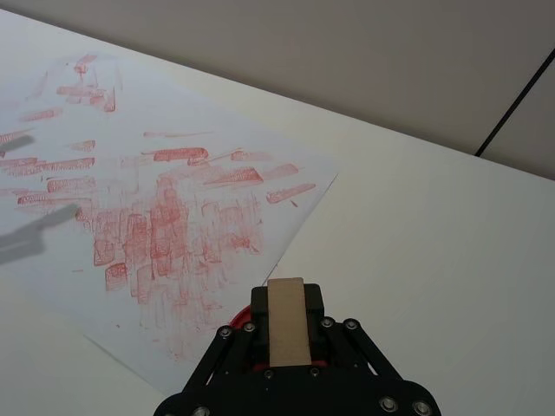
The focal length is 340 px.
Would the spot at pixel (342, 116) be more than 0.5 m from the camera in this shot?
no

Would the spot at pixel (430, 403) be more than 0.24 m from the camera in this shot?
no

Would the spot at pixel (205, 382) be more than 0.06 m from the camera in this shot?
yes

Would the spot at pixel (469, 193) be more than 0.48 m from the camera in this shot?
no

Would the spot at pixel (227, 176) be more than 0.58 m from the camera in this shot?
no

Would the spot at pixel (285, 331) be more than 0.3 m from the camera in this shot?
no

